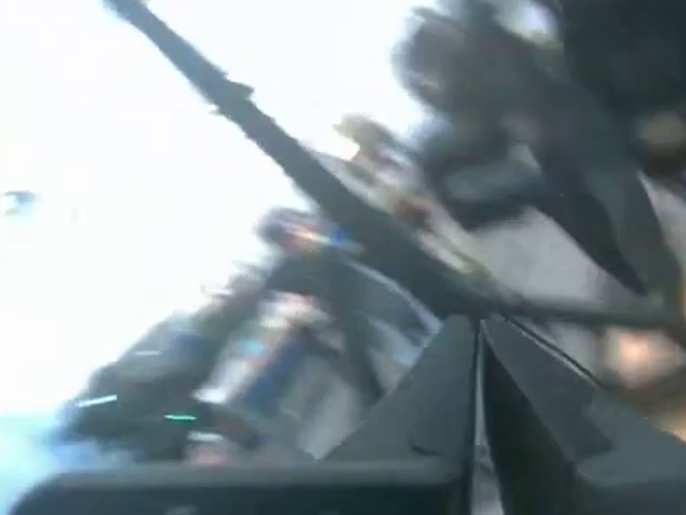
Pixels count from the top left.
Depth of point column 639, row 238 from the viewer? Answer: around 17.9 cm
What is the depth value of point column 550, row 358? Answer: around 8.0 cm
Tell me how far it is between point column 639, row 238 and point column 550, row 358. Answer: around 12.3 cm
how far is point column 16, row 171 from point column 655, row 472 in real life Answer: around 303.7 cm
